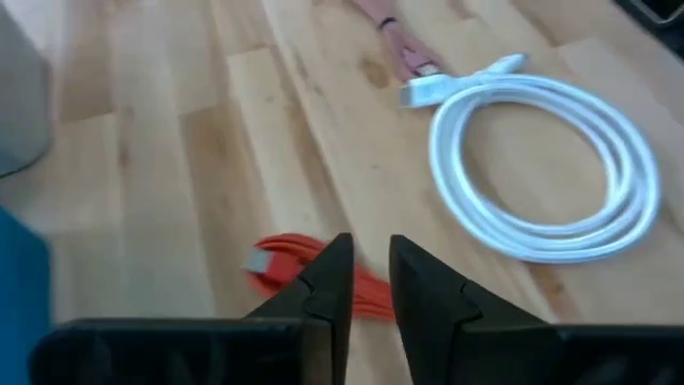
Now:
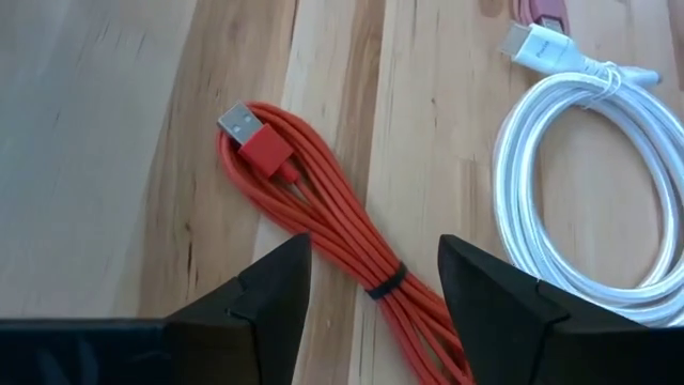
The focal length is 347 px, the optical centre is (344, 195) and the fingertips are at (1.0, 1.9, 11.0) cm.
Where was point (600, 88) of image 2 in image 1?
[483, 91]
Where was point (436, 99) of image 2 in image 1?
[377, 164]
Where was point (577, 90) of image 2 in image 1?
[468, 101]
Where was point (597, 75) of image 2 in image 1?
[476, 84]
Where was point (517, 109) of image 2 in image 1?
[432, 140]
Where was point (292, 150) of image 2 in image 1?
[298, 258]
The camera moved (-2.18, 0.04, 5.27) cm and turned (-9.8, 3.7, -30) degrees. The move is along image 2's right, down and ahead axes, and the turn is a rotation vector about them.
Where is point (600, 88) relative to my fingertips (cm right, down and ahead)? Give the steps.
Match in image 1: (483, 91)
Lens distortion: small
With the camera's turn undone = (483, 91) rotated by (9.8, -3.7, 30) degrees = (513, 111)
Disparity in x = 513 - 600 = -87 px
Pixels from centre = 513 - 344 = 169 px
Depth = (focal length * move right - pixels from centre * move ahead) / disparity = (347 * (-2.18) - 169 * 5.27) / (-87) = (-756.46 - 890.63) / (-87) = -1647.09 / (-87) = 18.9 cm
Right of the camera: about 14.1 cm
Down from the camera: about -6.0 cm
From the fingertips = (right, down, depth) - fingertips = (14.1, -6.0, 18.9) - (1.0, 1.9, 11.0) = (13.1, -7.9, 7.9) cm
Would closing now pinch that exact spot? no
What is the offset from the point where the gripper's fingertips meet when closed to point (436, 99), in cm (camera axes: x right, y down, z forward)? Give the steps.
Match in image 1: (377, 164)
Lens distortion: small
With the camera's turn undone = (377, 164) rotated by (9.8, -3.7, 30) degrees = (383, 121)
Disparity in x = 383 - 436 = -53 px
Pixels from centre = 383 - 344 = 39 px
Depth = (focal length * move right - pixels from centre * move ahead) / disparity = (347 * (-2.18) - 39 * 5.27) / (-53) = (-756.46 - 205.53) / (-53) = -961.99 / (-53) = 18.2 cm
Right of the camera = (x - centre x) * depth / focal length = (436 - 344) * 18.2 / 347 = 4.8 cm
Down from the camera = (y - centre y) * depth / focal length = (99 - 195) * 18.2 / 347 = -5.0 cm
From the fingertips = (right, down, depth) - fingertips = (4.8, -5.0, 18.2) - (1.0, 1.9, 11.0) = (3.8, -6.9, 7.2) cm
Would closing now pinch that exact spot? no
